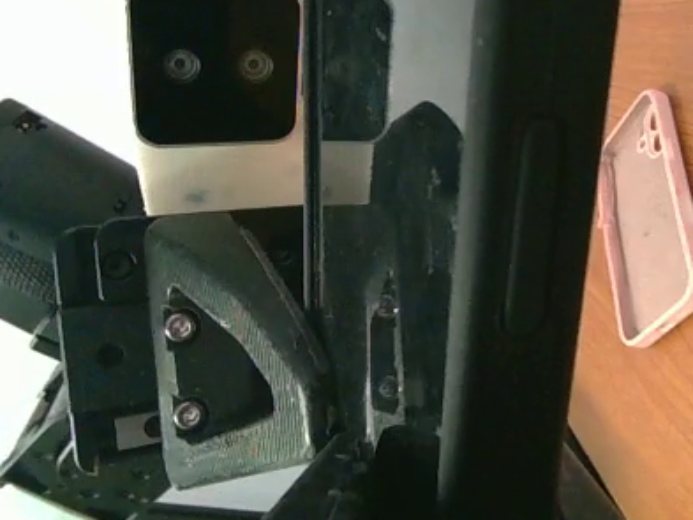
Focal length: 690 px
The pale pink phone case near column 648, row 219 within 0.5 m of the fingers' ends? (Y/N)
Y
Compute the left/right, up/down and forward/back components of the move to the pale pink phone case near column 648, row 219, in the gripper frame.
right 0.117 m, down 0.115 m and forward 0.299 m
